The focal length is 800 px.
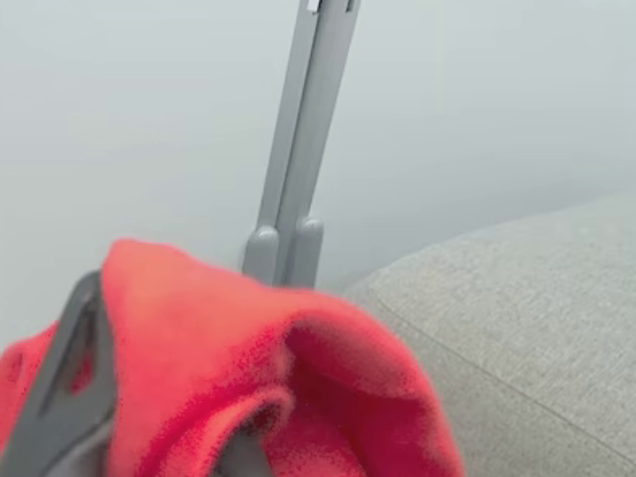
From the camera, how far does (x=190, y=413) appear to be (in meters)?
0.077

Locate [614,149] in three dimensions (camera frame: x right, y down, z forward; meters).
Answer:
(0.431, -0.133, 1.338)

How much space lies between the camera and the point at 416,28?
0.895 meters

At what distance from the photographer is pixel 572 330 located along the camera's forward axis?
21.29 inches

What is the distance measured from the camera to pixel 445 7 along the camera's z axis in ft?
2.999

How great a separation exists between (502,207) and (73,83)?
2.372ft

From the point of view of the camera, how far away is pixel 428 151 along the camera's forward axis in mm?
1015

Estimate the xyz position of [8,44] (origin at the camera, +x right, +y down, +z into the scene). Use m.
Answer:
(-0.229, -0.149, 0.568)

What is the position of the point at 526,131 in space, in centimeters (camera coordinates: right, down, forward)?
(26.4, -13.9, 114.3)

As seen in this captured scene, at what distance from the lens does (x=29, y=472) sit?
0.070 m

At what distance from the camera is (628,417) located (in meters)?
0.485

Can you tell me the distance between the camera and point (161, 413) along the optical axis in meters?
0.076

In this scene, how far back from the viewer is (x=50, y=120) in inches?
24.56
